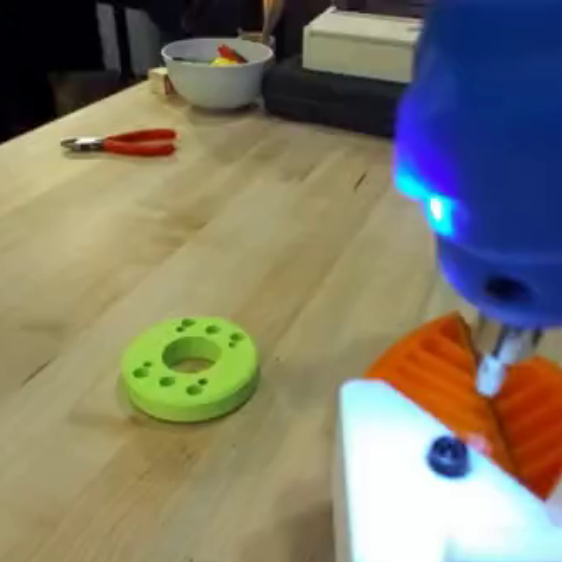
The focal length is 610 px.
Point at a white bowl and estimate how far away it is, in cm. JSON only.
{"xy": [217, 86], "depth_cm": 81.1}
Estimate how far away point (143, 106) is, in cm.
86.7
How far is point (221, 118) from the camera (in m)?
0.840
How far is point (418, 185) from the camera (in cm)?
8.1
